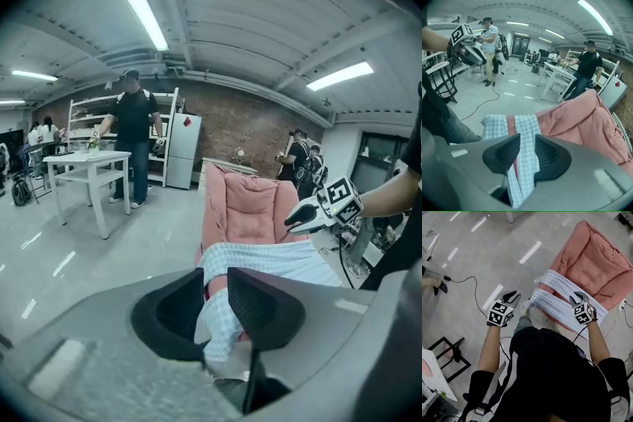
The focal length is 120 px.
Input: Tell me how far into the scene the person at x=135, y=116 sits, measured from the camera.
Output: 1.12m
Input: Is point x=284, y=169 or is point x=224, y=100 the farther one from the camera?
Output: point x=224, y=100
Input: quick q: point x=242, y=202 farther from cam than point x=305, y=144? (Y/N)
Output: N
